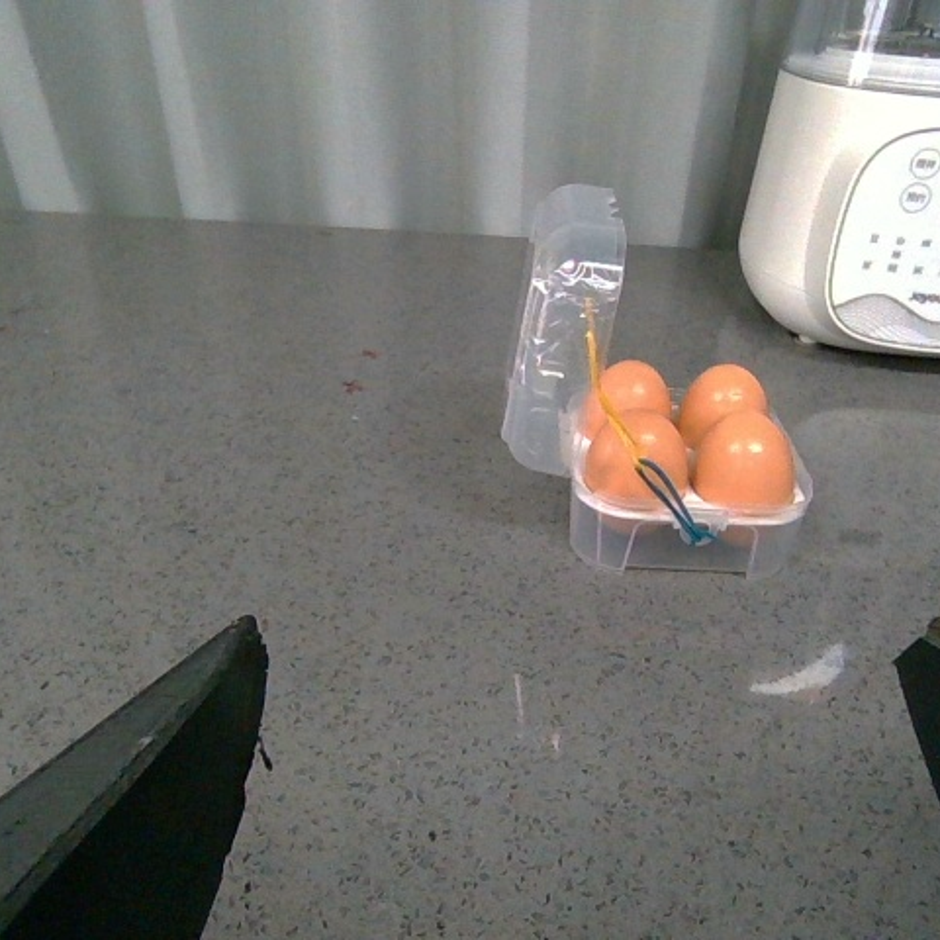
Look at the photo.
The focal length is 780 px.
What lateral offset do the fingertips have to make up to be aligned with the brown egg located at <743, 470>? (in centimeters) -> 8.3 centimetres to the right
From where this photo was taken, how far away is the brown egg located at <743, 470>? (in centimeters) -> 31.2 centimetres
